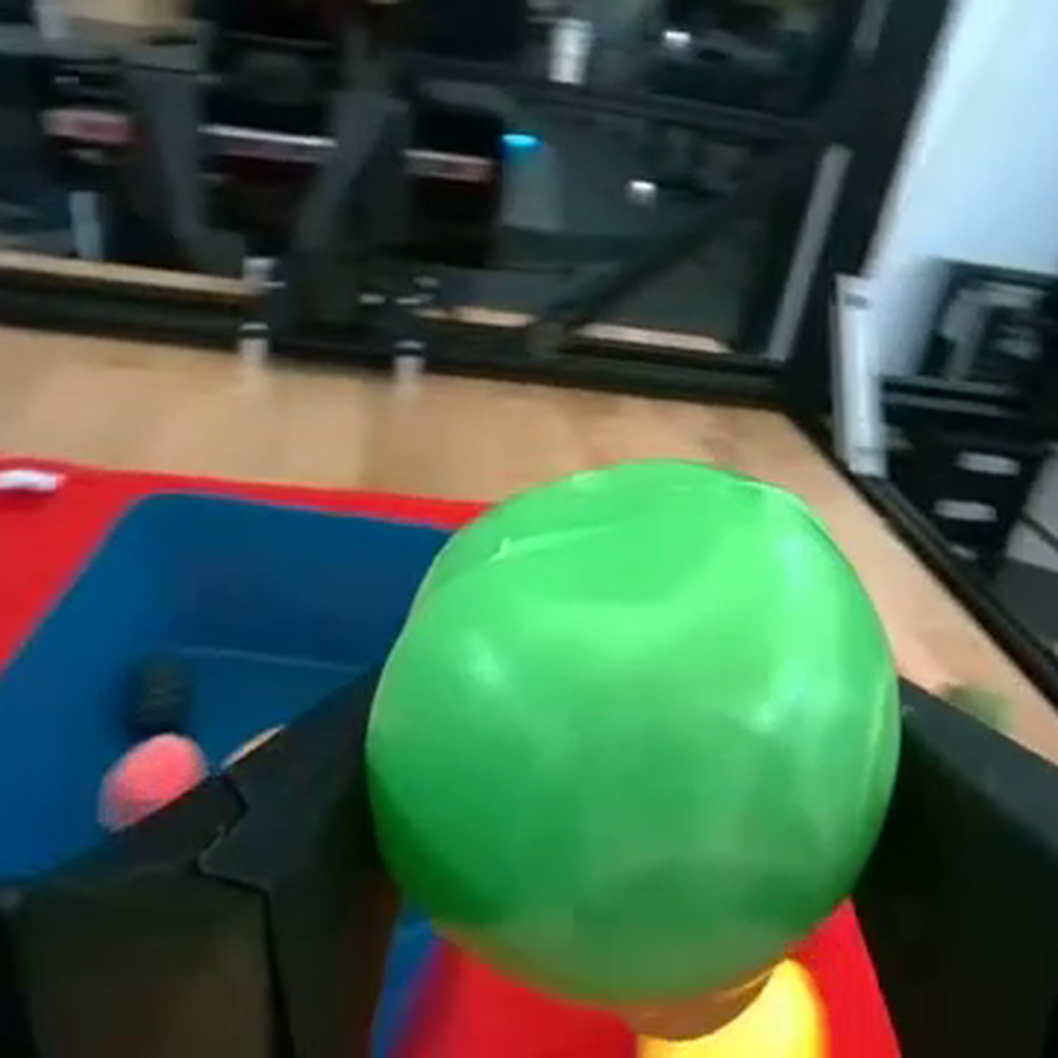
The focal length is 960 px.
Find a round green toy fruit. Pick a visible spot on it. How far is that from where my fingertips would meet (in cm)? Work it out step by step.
Where the fingertips would meet: at (623, 706), depth ≈ 11.0 cm
Round green toy fruit: at (633, 718), depth ≈ 7.0 cm
Forward = object depth - fingertip depth = 7.0 - 11.0 = -4.0 cm
Right of the fingertips ≈ -0.3 cm
Down from the fingertips ≈ -0.6 cm
Total distance = √(forward² + right² + down²) = √((-4.0)² + (-0.3)² + (-0.6)²) = 4.1 cm
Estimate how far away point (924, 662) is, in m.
0.46
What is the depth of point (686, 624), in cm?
7.3
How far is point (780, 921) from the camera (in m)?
0.07
